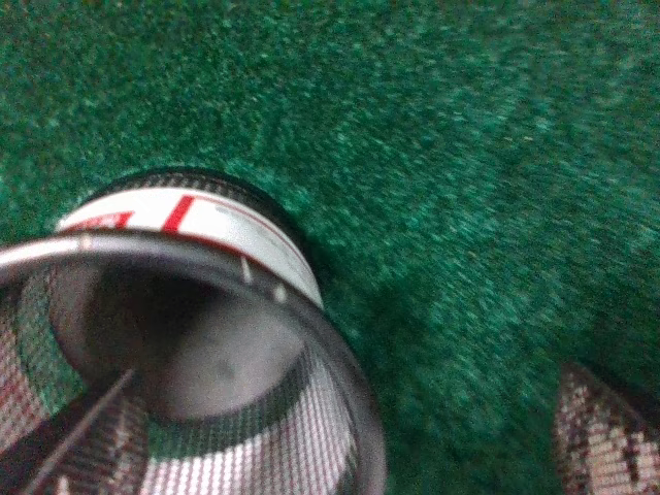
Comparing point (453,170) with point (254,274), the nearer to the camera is point (254,274).
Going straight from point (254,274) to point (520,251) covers 13.3 centimetres.
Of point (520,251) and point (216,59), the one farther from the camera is point (520,251).
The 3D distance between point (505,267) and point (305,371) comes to 7.5 centimetres.
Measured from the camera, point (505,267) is 21.0 centimetres away.
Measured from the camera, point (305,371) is 19.5 centimetres away.
